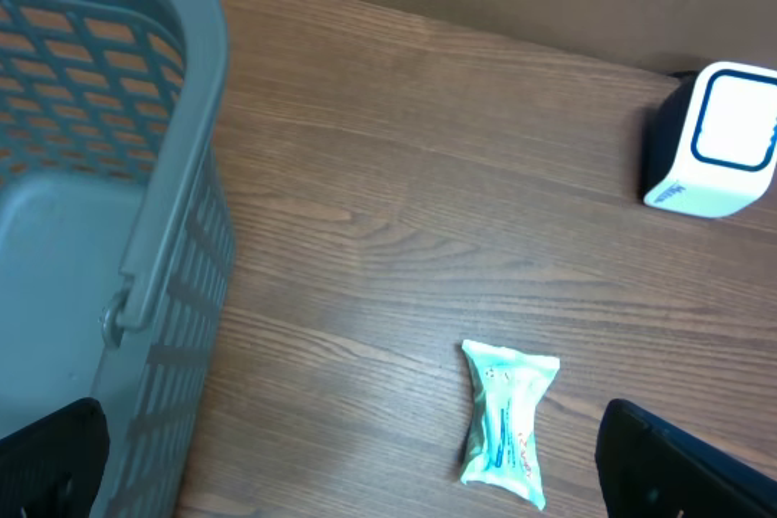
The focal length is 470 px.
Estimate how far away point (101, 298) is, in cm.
44.1
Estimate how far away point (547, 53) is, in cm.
52.8
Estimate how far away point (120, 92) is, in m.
0.304
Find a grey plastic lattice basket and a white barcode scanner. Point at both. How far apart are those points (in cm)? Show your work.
Grey plastic lattice basket: at (59, 235), depth ≈ 45.5 cm
White barcode scanner: at (724, 114), depth ≈ 42.4 cm
Difference in the image plane ≈ 63.8 cm
Depth difference = 45.5 − 42.4 = 3.1 cm
Distance = √(difference in the image plane² + depth difference²) = √(63.8² + 3.1²) = 63.9 cm
